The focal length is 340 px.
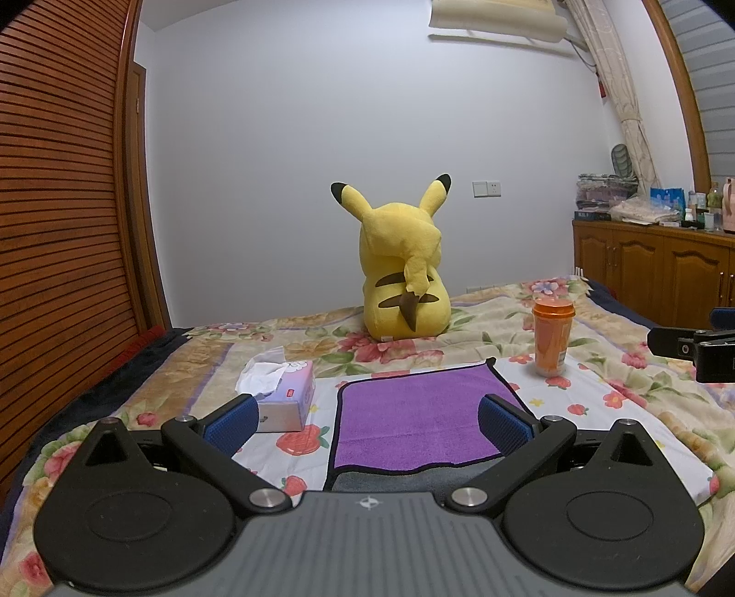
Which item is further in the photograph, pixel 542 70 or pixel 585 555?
pixel 542 70

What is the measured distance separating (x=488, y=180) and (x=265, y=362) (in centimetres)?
169.4

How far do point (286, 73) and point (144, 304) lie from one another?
1.501 metres

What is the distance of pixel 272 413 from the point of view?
19.16 inches

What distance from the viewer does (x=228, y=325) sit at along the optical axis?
1.097 metres

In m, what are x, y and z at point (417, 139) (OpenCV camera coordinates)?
(0.256, -0.980, 1.685)

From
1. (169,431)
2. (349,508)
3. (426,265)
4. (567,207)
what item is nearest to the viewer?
(349,508)

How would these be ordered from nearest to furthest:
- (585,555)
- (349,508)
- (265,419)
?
1. (585,555)
2. (349,508)
3. (265,419)

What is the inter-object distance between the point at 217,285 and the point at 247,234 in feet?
1.133

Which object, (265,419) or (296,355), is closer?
(265,419)

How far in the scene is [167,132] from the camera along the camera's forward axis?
1.557m

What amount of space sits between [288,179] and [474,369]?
151.2cm

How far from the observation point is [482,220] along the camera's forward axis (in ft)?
5.987

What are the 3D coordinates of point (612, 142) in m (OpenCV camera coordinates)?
(1.616, -1.176, 1.639)

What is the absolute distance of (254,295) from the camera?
186.5 centimetres

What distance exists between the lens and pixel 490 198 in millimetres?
1790

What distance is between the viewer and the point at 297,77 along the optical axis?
1.538 meters

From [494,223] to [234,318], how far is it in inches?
63.14

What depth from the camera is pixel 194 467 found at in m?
0.070

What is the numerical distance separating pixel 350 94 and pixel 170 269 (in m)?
1.453

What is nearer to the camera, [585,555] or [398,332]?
[585,555]

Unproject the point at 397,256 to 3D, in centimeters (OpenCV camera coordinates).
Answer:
(6.5, -15.4, 83.9)

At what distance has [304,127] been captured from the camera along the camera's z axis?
5.341 ft
